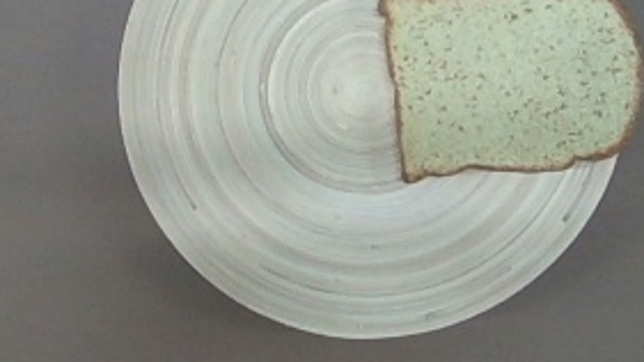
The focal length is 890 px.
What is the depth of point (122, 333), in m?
0.586
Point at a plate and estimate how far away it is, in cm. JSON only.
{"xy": [322, 241], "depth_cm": 53.5}
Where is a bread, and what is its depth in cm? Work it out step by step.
Position in the image: (509, 83)
Edges: (394, 88), (641, 68)
Apparent size = sqrt((641 - 394)^2 + (88 - 68)^2) = 248 px
Actual size ≈ 13.2 cm
Distance from the camera = focal length * actual size / apparent size = 890 * 13.2 / 248 = 47.4 cm
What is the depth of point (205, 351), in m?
0.585
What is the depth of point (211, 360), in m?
0.585
